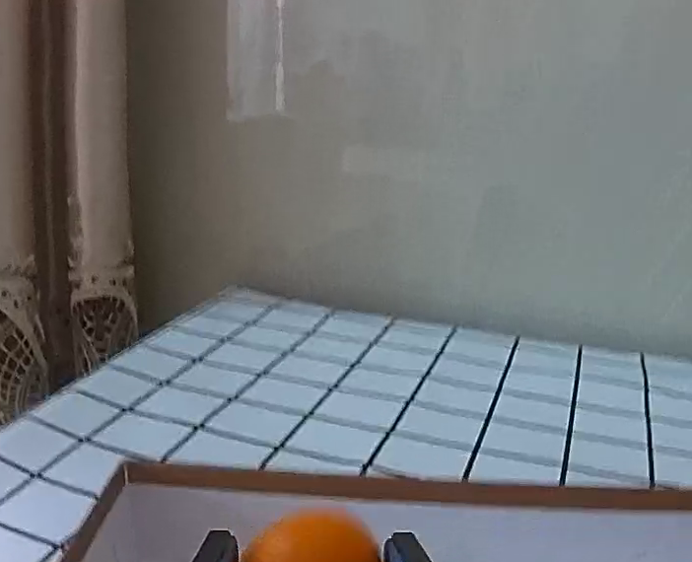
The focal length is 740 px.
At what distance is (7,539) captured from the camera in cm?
27.6

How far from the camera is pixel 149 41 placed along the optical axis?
620mm

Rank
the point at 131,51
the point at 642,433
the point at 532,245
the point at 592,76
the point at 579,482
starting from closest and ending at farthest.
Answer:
the point at 579,482 → the point at 642,433 → the point at 592,76 → the point at 532,245 → the point at 131,51

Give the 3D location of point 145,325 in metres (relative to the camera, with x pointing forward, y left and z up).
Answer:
(0.685, 0.190, -0.041)

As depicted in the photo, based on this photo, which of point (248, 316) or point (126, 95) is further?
point (126, 95)

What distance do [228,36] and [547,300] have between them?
0.337m

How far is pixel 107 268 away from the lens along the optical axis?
59.9 centimetres

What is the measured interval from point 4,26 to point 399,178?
13.09 inches

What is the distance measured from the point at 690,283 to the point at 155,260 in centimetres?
46.0

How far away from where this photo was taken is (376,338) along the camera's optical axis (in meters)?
0.530

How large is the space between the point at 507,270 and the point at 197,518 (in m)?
0.367

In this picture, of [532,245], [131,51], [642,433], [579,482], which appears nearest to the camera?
[579,482]

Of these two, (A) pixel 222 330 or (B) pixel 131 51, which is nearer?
(A) pixel 222 330

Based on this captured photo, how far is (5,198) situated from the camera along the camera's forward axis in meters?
0.533

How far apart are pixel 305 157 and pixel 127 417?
28.4 cm

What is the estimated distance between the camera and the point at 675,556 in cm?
25.4

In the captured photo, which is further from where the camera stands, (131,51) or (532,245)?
(131,51)

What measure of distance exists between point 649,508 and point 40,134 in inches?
20.23

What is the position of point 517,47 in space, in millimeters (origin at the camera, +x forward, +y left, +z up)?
(523, -127, 176)

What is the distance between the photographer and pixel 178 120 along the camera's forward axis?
62.8cm

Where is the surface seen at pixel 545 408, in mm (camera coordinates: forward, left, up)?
(429, -121, -75)

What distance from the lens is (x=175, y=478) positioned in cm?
25.7

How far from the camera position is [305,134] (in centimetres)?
59.4
